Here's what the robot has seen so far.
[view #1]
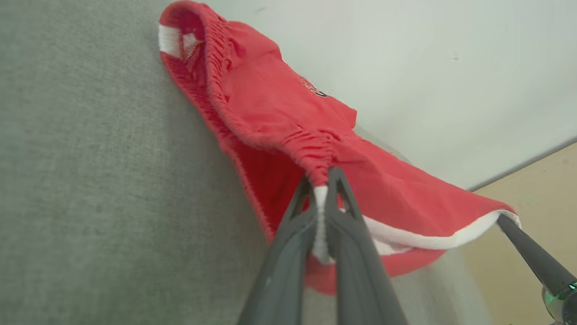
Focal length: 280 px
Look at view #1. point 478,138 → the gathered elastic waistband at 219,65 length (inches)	38.0
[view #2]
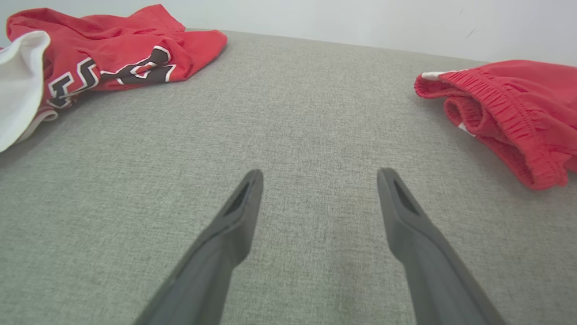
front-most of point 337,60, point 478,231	point 478,231
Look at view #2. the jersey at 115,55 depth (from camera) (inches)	11.1
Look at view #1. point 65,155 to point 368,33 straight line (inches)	20.0
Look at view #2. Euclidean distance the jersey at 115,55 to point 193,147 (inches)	6.1
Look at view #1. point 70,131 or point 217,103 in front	point 70,131
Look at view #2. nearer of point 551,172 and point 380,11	point 551,172
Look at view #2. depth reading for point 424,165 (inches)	7.6
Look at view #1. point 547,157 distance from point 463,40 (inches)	36.7
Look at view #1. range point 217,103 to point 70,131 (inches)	2.7
